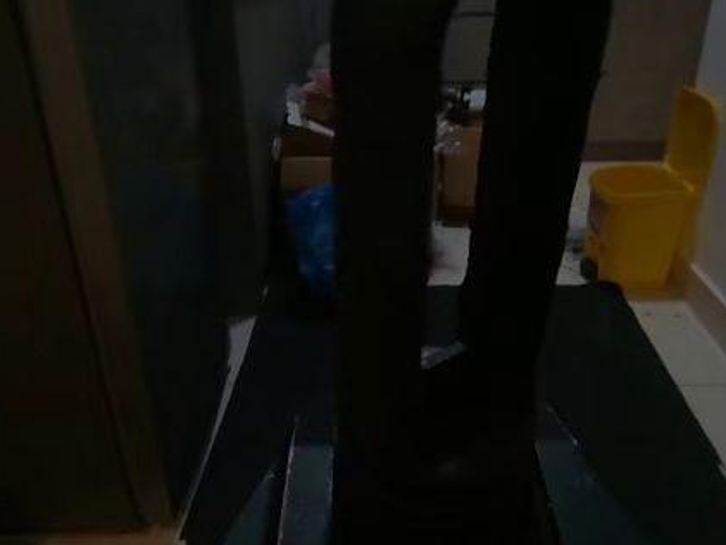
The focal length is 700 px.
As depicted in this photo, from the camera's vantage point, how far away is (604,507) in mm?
75

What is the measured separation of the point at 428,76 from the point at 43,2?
2.712 feet

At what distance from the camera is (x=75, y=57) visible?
2.585 feet

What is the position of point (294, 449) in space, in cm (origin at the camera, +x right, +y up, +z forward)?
(-0.8, -2.1, 8.4)

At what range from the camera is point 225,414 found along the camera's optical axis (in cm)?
139.3

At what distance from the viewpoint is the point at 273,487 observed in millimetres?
79

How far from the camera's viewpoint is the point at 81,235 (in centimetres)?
87.9

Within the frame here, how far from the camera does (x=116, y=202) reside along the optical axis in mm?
890

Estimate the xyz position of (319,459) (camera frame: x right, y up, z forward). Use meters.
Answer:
(-0.005, -0.021, 0.080)

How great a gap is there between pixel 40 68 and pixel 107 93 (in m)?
0.093

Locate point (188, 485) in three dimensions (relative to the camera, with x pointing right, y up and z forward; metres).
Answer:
(-0.296, -0.362, 1.183)

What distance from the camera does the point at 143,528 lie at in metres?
1.120

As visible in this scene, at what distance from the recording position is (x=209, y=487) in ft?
3.984

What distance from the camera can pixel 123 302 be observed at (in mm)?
924

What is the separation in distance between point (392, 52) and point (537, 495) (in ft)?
0.160

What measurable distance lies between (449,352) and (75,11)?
0.840 meters
